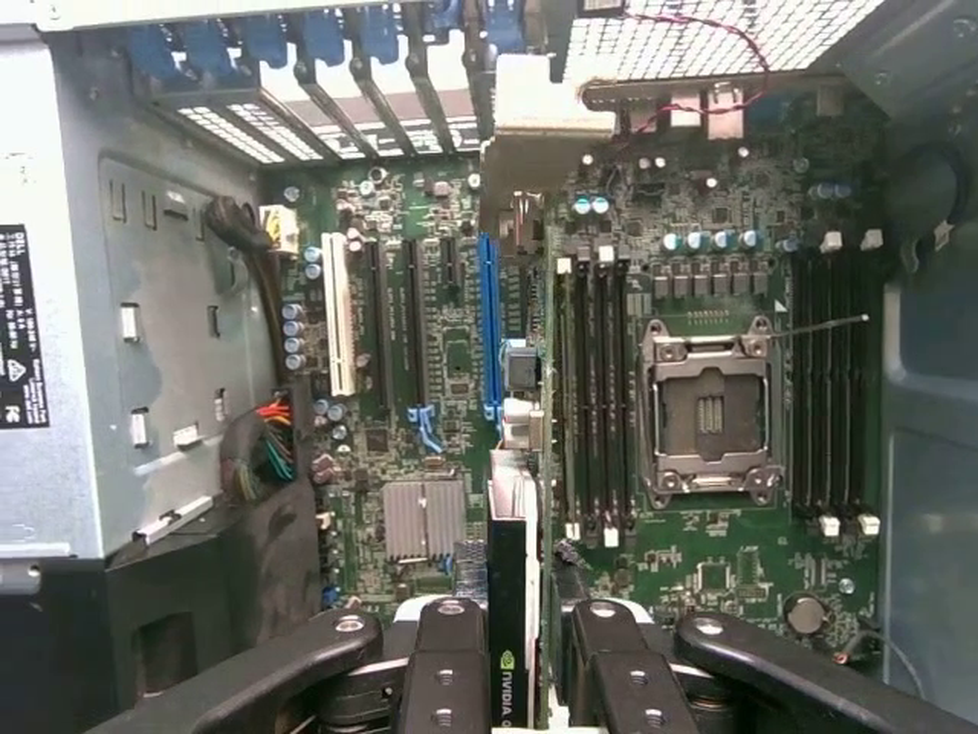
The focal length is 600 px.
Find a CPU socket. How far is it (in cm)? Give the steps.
Position in the image: (705, 396)
Edge pixels: (705, 336), (712, 493)
Size in the image = sqrt((712 - 705)**2 + (493 - 336)**2) = 157 px
True size ~ 8.5 cm
Distance from the camera = focal length * true size / size in the image = 600 * 8.5 / 157 = 32.5 cm
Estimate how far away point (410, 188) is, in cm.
32.4
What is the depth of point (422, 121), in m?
0.266
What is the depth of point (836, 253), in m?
0.309
